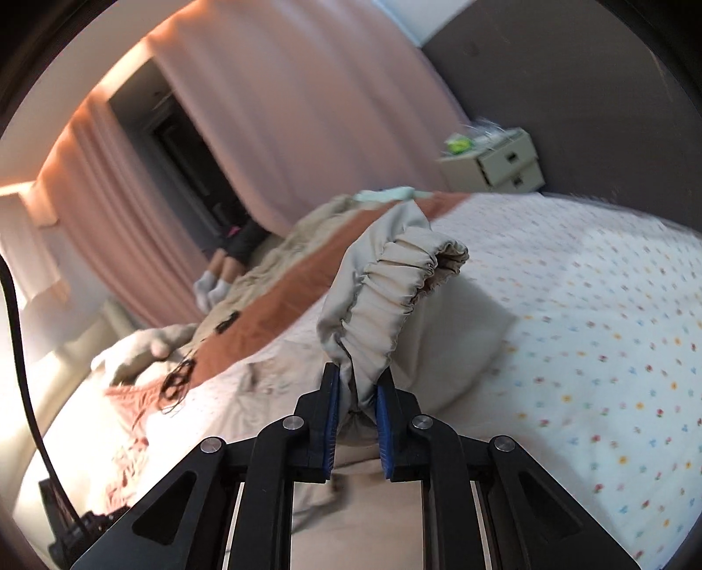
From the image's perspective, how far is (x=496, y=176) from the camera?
1.07 meters

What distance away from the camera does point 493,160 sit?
1.04 metres

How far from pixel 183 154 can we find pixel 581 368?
2.98 m

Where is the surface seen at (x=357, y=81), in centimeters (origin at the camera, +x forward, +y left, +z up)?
(113.9, -1.6, 123.5)

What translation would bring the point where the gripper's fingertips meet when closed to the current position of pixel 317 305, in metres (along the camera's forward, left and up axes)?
(0.544, 0.094, 0.026)

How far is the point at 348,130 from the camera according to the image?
1.28 m

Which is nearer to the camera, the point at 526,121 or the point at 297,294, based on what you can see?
the point at 297,294

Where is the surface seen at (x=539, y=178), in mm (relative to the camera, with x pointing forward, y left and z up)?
(1133, -1038, 690)

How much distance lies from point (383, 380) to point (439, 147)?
163.9cm

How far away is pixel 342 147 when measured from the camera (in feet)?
4.34

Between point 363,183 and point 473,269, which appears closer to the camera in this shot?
point 473,269

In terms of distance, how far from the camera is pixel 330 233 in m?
0.89

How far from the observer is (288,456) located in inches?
2.48

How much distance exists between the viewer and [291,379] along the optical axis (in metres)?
0.50

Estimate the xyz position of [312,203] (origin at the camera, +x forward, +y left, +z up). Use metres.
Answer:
(1.432, 0.237, 0.552)

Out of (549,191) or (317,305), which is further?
(549,191)

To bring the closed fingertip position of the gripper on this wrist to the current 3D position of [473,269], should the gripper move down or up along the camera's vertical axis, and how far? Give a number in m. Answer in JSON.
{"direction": "up", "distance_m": 0.090}

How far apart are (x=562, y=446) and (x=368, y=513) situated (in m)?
0.19

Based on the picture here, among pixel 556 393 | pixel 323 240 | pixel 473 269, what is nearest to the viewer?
pixel 556 393

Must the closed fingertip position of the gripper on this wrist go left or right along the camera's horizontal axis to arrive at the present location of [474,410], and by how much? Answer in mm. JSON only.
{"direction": "right", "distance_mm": 118}

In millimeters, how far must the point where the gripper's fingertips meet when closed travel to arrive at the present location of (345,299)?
41

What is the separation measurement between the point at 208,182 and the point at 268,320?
2.18m

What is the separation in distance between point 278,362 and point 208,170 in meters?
2.32

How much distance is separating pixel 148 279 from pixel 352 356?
1.82 metres

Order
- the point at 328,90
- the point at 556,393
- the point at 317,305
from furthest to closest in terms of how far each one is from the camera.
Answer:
the point at 328,90 → the point at 317,305 → the point at 556,393

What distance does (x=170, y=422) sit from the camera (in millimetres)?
670

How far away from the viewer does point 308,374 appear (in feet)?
1.58
